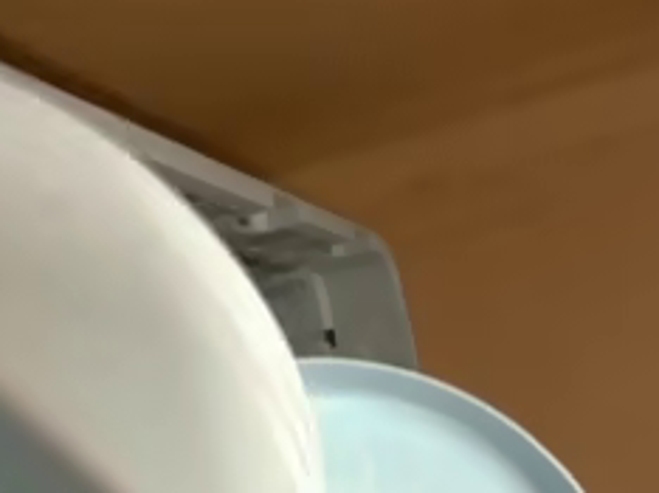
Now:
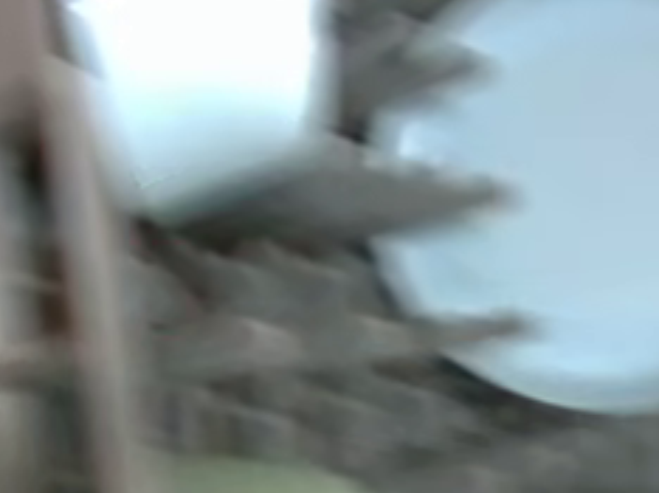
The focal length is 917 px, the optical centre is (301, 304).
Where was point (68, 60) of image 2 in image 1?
out of view
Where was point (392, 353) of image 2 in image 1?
out of view
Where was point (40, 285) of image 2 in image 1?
out of view
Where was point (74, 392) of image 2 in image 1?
out of view
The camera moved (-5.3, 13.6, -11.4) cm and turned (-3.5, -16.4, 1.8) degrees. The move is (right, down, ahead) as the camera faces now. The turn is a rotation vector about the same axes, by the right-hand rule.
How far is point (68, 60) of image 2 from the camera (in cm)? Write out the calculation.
In image 1: out of view, so can't triangulate
Depth by eye ≈ 18.3 cm
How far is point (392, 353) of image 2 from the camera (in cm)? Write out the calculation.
In image 1: out of view, so can't triangulate
Depth by eye ≈ 39.0 cm
